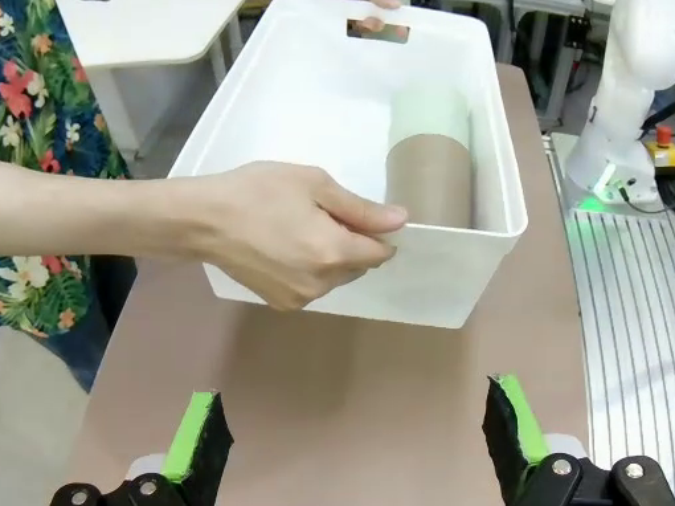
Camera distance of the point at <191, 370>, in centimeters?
~55.0 cm

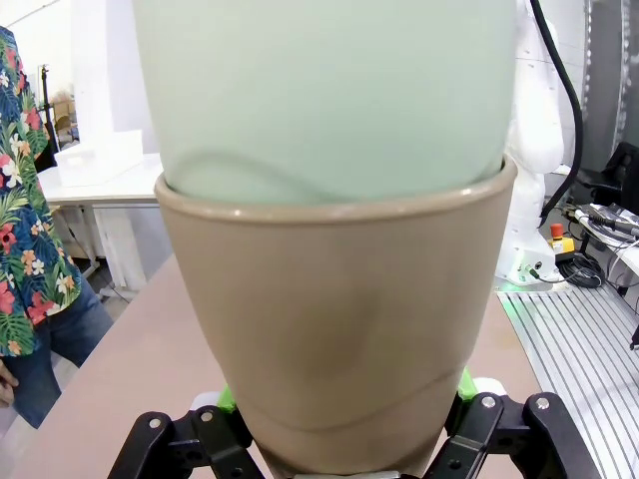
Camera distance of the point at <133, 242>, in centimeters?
~197.5 cm

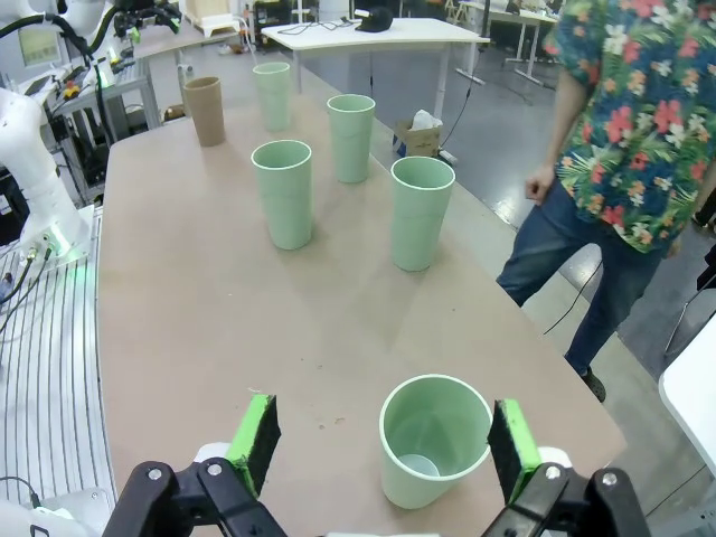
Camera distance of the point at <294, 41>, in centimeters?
~168.3 cm

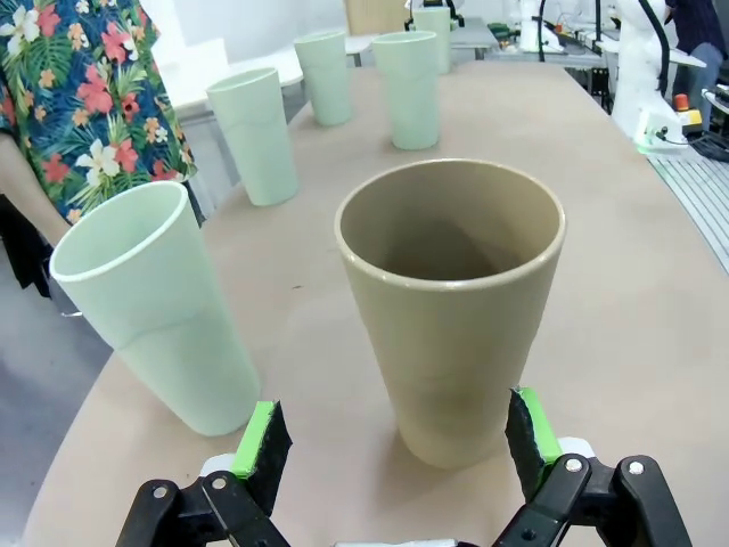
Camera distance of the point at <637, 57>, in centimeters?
~68.2 cm

